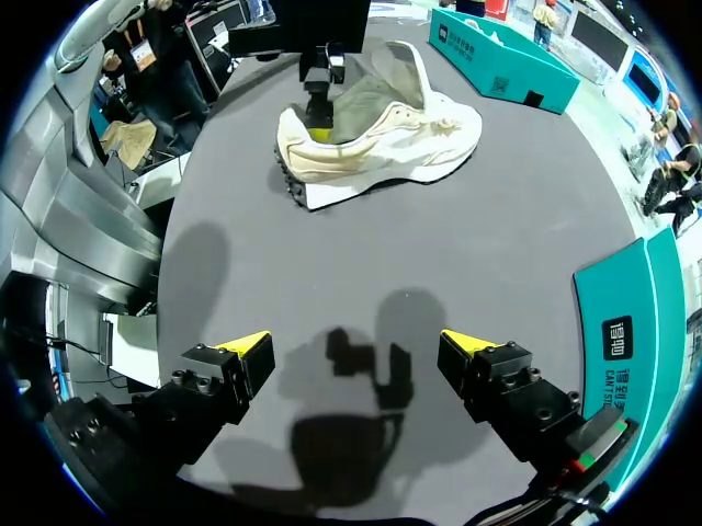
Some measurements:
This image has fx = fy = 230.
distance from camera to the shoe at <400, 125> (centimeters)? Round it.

It's 20 centimeters away.

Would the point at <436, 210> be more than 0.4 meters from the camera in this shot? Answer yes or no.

no

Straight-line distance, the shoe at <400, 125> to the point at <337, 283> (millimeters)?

Just about 178 millimeters.

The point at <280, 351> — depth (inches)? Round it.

9 inches or so.

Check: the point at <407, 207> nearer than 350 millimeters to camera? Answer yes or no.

yes

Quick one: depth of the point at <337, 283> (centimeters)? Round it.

About 25 centimeters from the camera.

